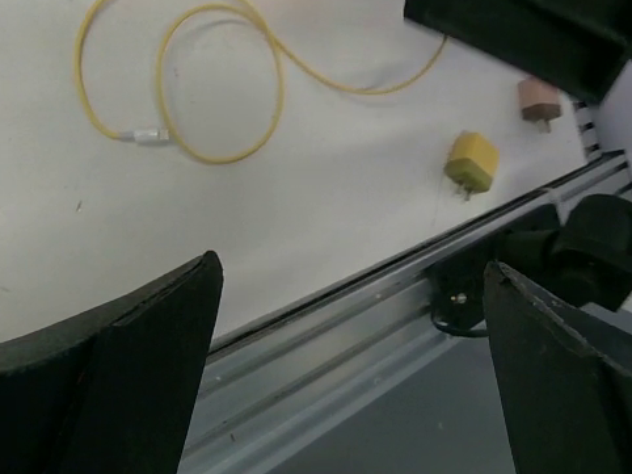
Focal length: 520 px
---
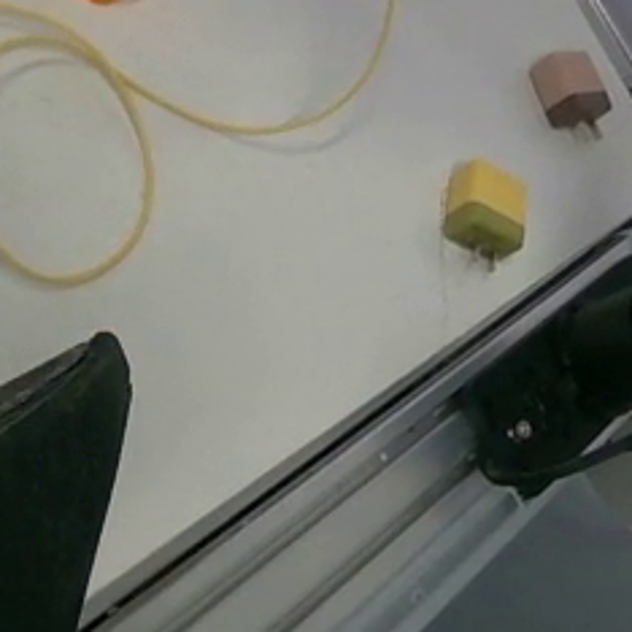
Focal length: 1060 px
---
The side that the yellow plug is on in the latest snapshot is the right.
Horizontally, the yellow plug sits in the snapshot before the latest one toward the right.
